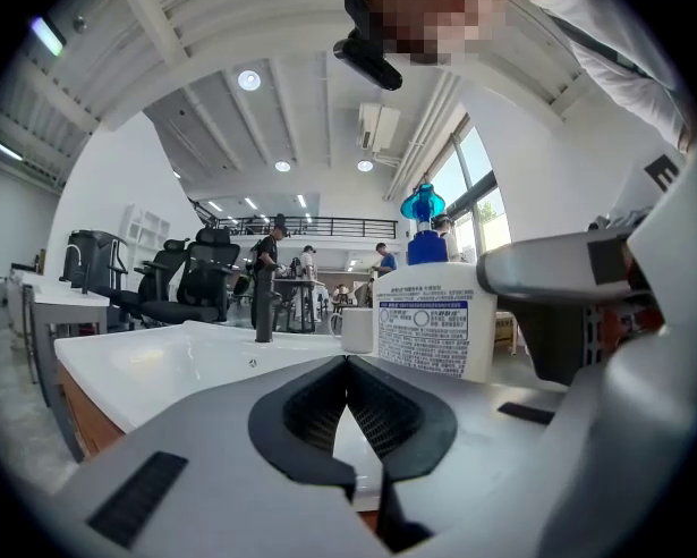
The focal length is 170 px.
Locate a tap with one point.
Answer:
(262, 318)

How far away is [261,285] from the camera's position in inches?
15.52

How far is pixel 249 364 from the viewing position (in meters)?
0.32

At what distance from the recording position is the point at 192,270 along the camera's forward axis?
1.15 m

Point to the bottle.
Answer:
(426,324)

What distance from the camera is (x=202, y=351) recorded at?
305 millimetres

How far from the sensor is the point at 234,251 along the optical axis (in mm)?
1318

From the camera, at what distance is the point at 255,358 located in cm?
32.8

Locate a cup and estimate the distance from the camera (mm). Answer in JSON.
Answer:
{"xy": [356, 329], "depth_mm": 361}

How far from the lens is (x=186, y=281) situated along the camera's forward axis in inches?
43.81
